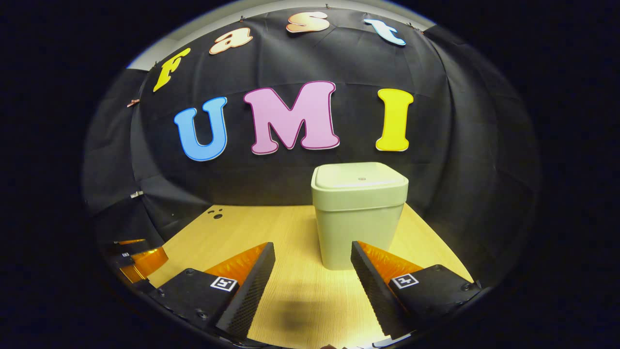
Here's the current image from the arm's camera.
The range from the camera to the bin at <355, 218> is 283 mm.
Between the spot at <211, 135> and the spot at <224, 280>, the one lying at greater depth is the spot at <211, 135>.
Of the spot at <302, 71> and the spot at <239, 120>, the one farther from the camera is the spot at <239, 120>.
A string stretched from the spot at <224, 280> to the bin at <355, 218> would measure 261 mm.
